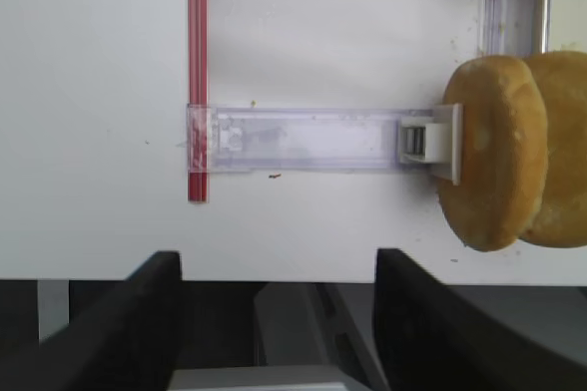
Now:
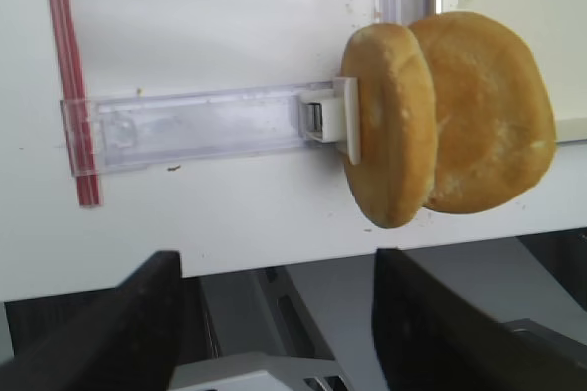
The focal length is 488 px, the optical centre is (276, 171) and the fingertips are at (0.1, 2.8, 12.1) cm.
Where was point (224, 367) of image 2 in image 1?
[298, 374]
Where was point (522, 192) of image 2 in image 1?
out of view
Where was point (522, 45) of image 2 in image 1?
out of view
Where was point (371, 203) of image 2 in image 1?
[469, 226]
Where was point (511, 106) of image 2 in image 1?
out of view
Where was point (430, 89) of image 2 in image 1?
[543, 115]
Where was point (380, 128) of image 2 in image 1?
[486, 151]
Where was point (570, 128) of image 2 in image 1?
out of view
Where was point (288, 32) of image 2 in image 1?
[393, 62]
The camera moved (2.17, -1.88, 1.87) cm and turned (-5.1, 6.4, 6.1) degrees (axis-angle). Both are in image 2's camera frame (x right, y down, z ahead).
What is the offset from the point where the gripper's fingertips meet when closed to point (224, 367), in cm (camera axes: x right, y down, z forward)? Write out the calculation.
Match in image 1: (298, 374)
Lens distortion: small
With the camera's turn undone = (298, 374) rotated by (5.1, -6.4, -6.1) degrees = (262, 324)
Shift in y = 324 - 367 = -43 px
Pixels from centre = 324 - 171 = 153 px
Depth = (focal length * move down - pixels from centre * move ahead) / shift = (488 * (-1.88) - 153 * 1.87) / (-43) = (-917.44 - 286.11) / (-43) = -1203.55 / (-43) = 28.0 cm
Right of the camera = (x - centre x) * depth / focal length = (224 - 276) * 28.0 / 488 = -3.0 cm
Down from the camera = (y - centre y) * depth / focal length = (367 - 171) * 28.0 / 488 = 11.2 cm
From the fingertips = (right, down, depth) - fingertips = (-3.0, 11.2, 28.0) - (0.1, 2.8, 12.1) = (-3.1, 8.4, 15.9) cm
If I closed now, would that point be between the fingertips? no
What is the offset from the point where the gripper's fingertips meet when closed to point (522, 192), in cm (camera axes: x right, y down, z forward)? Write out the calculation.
Match in image 1: out of view, so can't triangulate
Estimated depth ~ 20.7 cm
Right of the camera = (x - centre x) * depth / focal length = (522 - 276) * 20.7 / 488 = 10.4 cm
Down from the camera = (y - centre y) * depth / focal length = (192 - 171) * 20.7 / 488 = 0.9 cm
From the fingertips = (right, down, depth) - fingertips = (10.4, 0.9, 20.7) - (0.1, 2.8, 12.1) = (10.3, -1.9, 8.6) cm
If I closed now, would that point be between the fingertips? no
